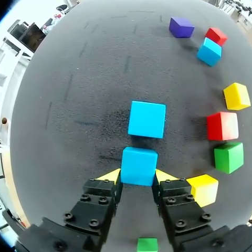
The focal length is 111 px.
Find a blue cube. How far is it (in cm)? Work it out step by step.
Pixel: (139, 165)
Edge pixels: (121, 164), (155, 169)
Apparent span = sqrt((155 - 121)^2 + (169 - 164)^2) = 34 px
Physical span: about 3.0 cm
Depth = focal length * physical span / apparent span = 111 * 3.0 / 34 = 9.8 cm
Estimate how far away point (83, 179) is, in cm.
12.5
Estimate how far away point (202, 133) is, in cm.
12.2
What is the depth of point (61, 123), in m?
0.132
